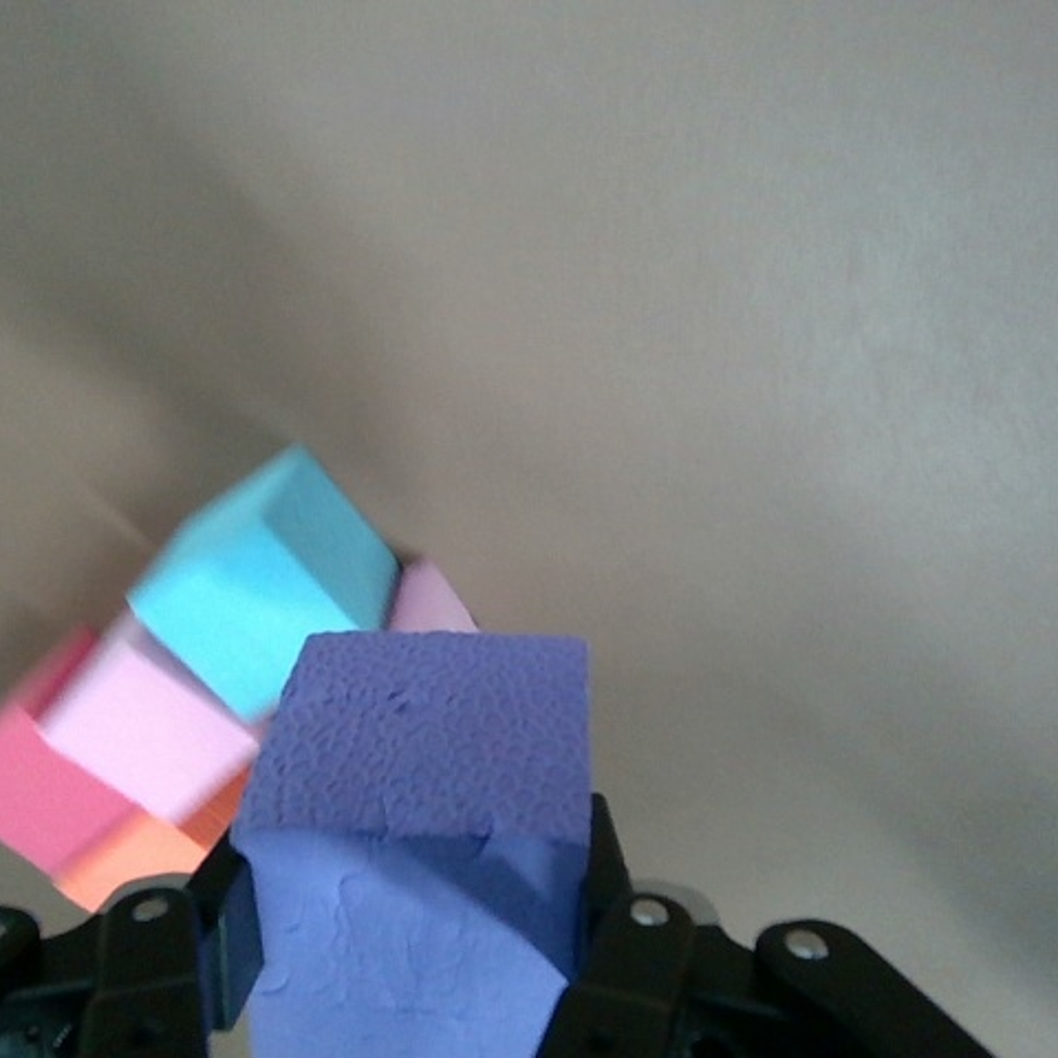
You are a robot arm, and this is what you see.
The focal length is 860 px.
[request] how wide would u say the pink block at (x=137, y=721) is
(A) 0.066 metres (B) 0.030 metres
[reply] (A) 0.066 metres
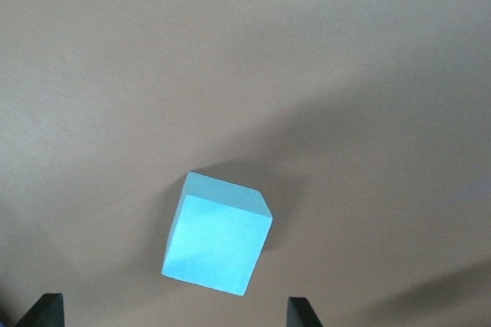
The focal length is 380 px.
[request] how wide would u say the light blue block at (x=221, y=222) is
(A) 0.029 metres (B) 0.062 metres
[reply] (B) 0.062 metres
